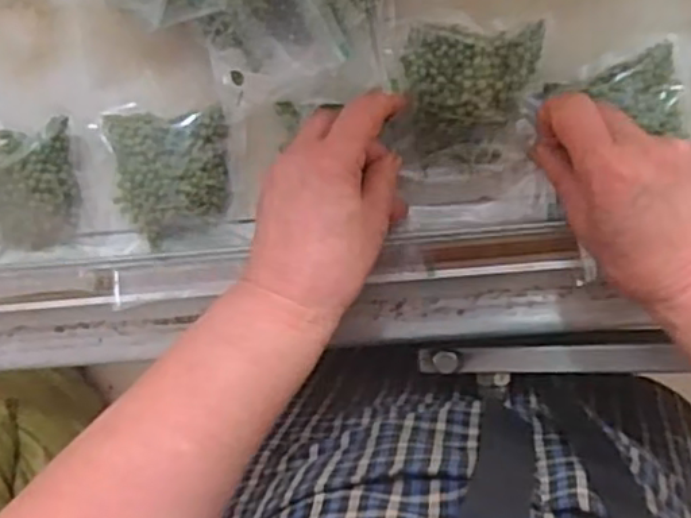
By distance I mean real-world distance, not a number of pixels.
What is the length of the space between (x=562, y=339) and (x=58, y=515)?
33.8cm

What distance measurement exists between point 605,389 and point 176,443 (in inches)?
17.03

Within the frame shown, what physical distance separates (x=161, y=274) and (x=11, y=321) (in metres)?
0.138

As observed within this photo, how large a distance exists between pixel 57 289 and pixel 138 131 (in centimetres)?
11.2

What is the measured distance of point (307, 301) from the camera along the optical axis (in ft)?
1.297

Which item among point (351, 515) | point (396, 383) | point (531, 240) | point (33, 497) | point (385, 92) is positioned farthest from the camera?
point (396, 383)

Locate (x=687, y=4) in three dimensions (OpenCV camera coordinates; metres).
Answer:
(0.199, -0.148, 0.465)

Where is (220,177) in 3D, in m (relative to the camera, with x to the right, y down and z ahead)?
(-0.079, -0.052, 0.500)

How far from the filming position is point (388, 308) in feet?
1.734

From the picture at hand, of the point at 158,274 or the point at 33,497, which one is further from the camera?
the point at 158,274

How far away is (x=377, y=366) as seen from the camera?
0.681 metres

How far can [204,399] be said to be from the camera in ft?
1.204

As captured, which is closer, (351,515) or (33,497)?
(33,497)

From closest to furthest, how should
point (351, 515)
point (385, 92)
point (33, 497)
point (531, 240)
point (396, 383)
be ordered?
1. point (33, 497)
2. point (351, 515)
3. point (385, 92)
4. point (531, 240)
5. point (396, 383)

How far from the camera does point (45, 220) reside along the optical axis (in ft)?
1.683

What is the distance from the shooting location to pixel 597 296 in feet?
1.701

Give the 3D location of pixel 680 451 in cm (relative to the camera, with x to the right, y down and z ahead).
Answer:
(25.3, 14.5, 60.3)

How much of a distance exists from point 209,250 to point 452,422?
0.186m

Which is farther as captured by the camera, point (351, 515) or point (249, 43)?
point (249, 43)

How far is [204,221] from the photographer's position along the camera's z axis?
507 mm

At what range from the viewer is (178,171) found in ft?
1.611

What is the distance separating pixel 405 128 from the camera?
18.04 inches

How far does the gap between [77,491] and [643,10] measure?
40.6 cm
